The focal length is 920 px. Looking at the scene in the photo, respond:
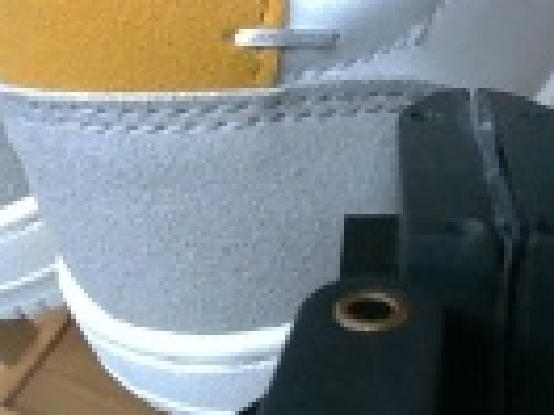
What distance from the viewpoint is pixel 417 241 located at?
0.242ft

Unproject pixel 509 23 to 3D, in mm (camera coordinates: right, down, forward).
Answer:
(34, -27, 127)

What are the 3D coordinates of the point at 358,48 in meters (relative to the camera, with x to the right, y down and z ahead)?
(0.009, -0.018, 0.103)

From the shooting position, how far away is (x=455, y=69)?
0.382 feet

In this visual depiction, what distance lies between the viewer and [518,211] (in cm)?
7.6

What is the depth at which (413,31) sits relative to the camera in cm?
10.7

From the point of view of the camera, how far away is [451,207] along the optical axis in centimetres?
7.7

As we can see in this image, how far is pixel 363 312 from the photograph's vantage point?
0.229ft

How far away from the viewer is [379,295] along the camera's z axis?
0.07 meters

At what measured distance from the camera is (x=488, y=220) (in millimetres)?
75

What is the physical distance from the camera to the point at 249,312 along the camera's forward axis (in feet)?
0.39

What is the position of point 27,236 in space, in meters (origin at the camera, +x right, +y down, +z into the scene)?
(-0.043, 0.005, 0.167)
